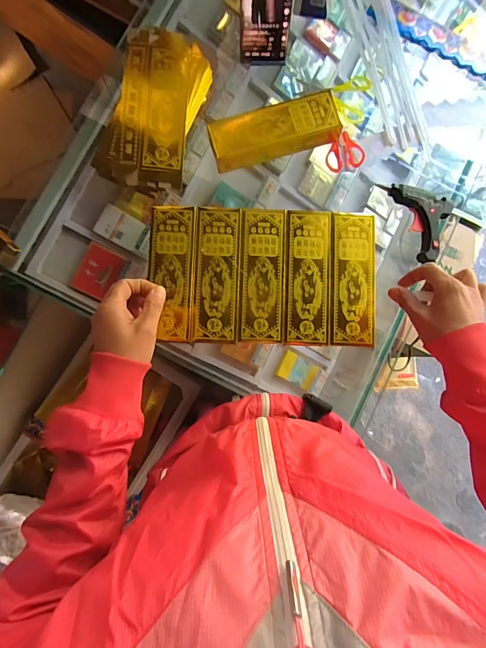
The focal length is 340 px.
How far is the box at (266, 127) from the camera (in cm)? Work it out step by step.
Edge pixels: (212, 149), (339, 115)
Physical size ≈ 20.3 cm
Size in the image = √((339 − 212)² + (149 − 115)²) = 131 px
Depth = focal length × physical size / size in the image = 340 × 20.3 / 131 = 52.7 cm
